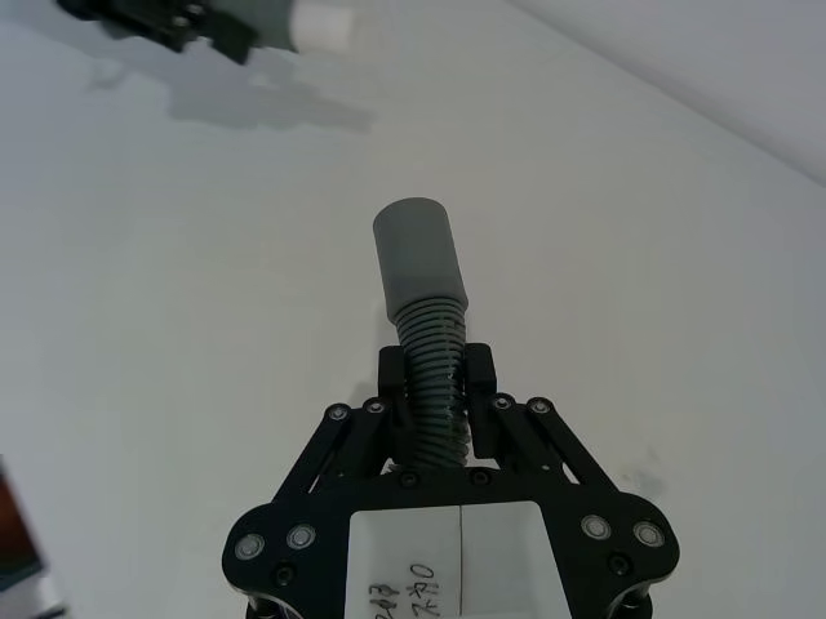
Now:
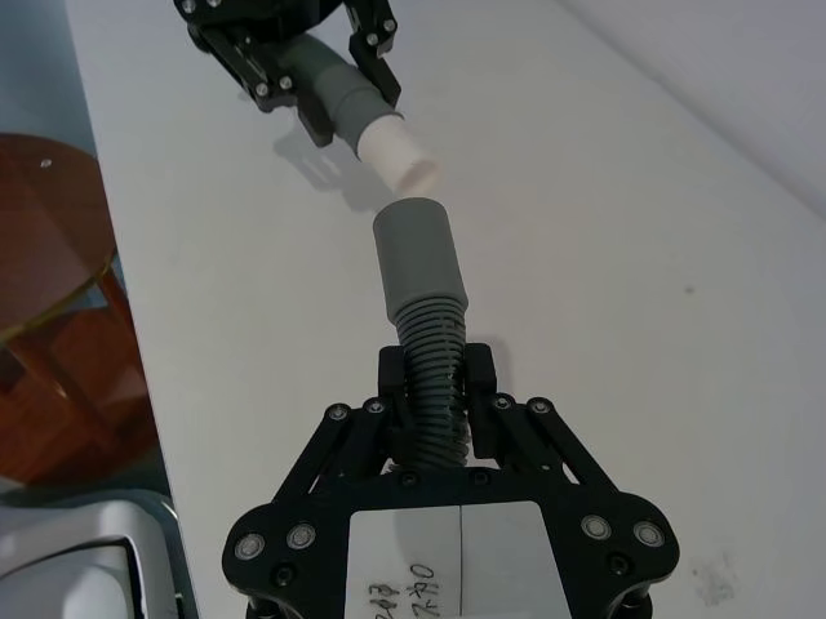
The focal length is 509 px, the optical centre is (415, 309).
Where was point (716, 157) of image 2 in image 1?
[521, 40]
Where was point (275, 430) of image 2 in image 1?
[103, 470]
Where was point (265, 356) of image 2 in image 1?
[69, 389]
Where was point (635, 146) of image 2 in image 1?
[438, 46]
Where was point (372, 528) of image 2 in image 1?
moved
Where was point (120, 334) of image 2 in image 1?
out of view
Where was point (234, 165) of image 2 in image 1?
out of view
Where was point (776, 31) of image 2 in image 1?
out of view
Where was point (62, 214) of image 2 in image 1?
out of view
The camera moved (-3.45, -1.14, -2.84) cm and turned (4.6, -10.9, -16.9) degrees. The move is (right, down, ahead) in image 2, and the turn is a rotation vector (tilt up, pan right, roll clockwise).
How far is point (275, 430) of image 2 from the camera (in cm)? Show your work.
Same point in image 1: (103, 470)
Lens distortion: small
Corrected for the turn = (103, 470) rotated by (-4.6, 10.9, 16.9) degrees = (183, 420)
Parallax in x = 183 − 275 = -92 px
Pixels from centre = 183 − 415 = -232 px
Depth = (focal length × move right − pixels from centre × move ahead) ÷ parallax = (509 × (-3.45) − (-232) × (-2.84)) ÷ (-92) = (-1756.05 − 658.88) ÷ (-92) = -2414.93 ÷ (-92) = 26.2 cm
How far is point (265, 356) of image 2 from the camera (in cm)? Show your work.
Same point in image 1: (69, 389)
Lens distortion: small
Corrected for the turn = (69, 389) rotated by (-4.6, 10.9, 16.9) degrees = (180, 339)
Parallax in x = 180 − 265 = -85 px
Pixels from centre = 180 − 415 = -235 px
Depth = (focal length × move right − pixels from centre × move ahead) ÷ parallax = (509 × (-3.45) − (-235) × (-2.84)) ÷ (-85) = (-1756.05 − 667.4) ÷ (-85) = -2423.45 ÷ (-85) = 28.5 cm
